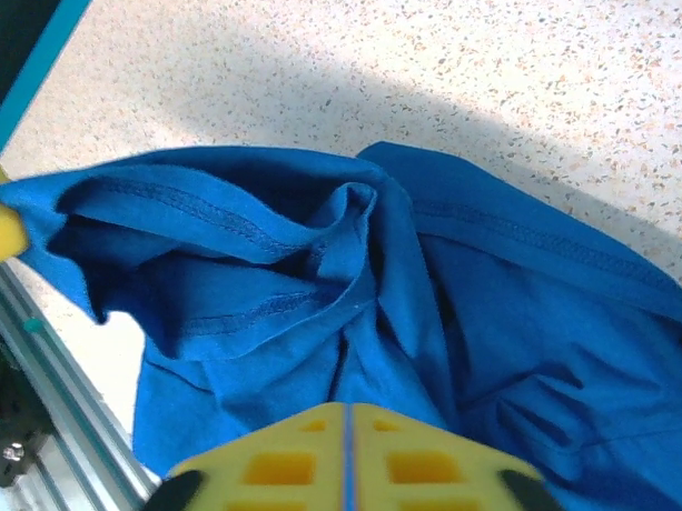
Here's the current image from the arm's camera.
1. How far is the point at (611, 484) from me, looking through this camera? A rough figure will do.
7 in.
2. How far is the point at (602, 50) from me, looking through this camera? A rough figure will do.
10 in.
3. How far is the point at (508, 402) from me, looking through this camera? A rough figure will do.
8 in.
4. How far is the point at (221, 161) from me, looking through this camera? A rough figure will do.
6 in.
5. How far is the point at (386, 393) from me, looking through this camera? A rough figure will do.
6 in.
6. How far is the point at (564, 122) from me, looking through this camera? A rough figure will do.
10 in.
